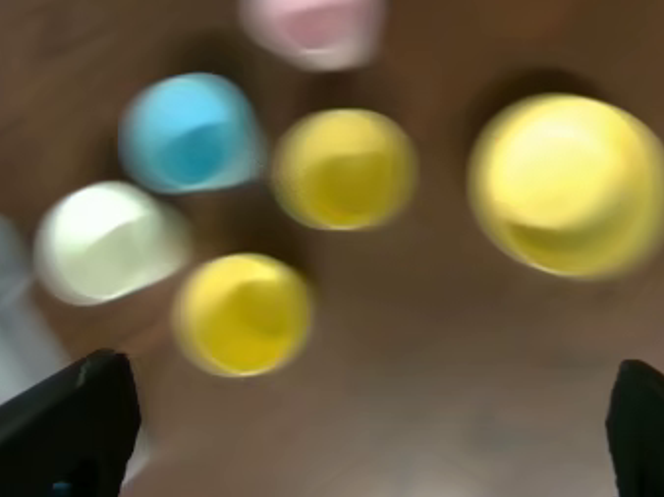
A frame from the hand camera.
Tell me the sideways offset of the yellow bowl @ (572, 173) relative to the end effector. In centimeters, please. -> Right: 15.0 cm
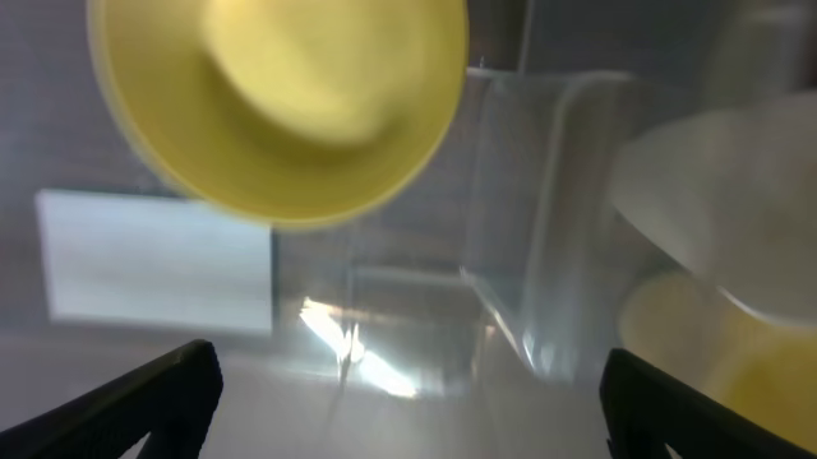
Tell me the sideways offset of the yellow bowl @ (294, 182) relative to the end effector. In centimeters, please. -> Left: 4.6 cm
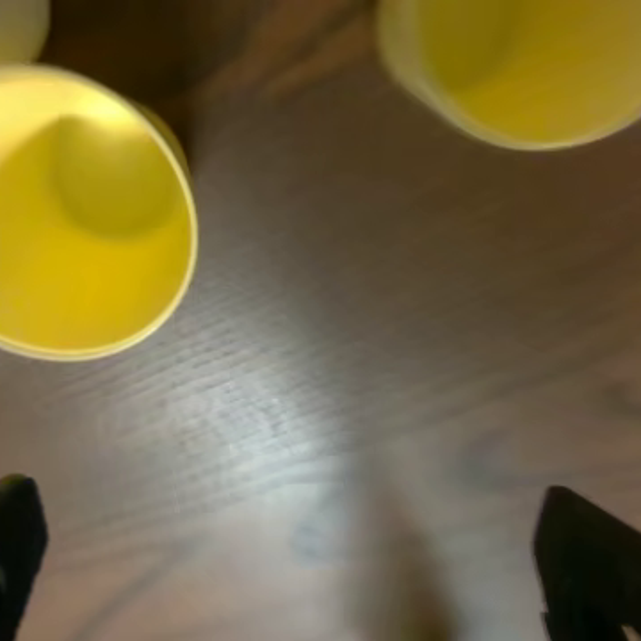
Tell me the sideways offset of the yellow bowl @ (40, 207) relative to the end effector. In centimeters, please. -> Left: 9.0 cm
